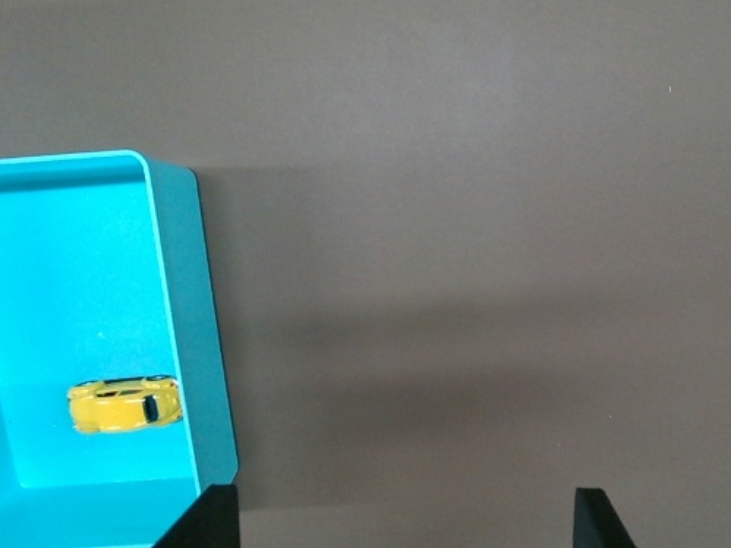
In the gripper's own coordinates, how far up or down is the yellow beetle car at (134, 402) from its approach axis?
down 3.0 inches
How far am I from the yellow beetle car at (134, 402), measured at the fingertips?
roughly 17.3 inches
